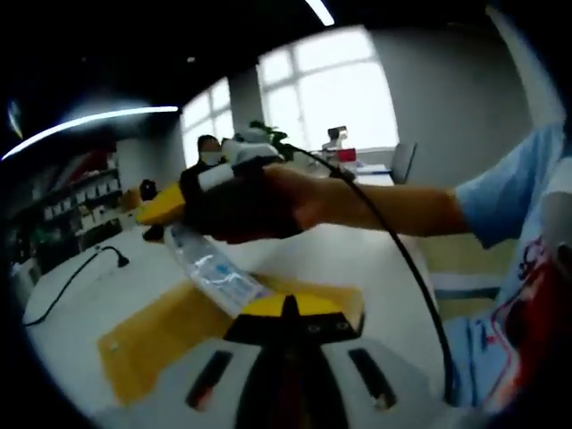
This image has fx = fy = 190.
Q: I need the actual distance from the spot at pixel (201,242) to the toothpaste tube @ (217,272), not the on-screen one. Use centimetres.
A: 3.1 cm.
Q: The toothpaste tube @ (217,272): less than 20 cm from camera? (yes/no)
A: Yes.
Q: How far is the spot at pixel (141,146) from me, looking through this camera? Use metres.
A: 3.577 m.
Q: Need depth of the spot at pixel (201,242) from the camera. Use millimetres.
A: 143 mm.
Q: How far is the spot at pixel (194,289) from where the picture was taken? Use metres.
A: 0.192 m.
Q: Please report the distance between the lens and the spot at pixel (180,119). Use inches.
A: 132.9 in.
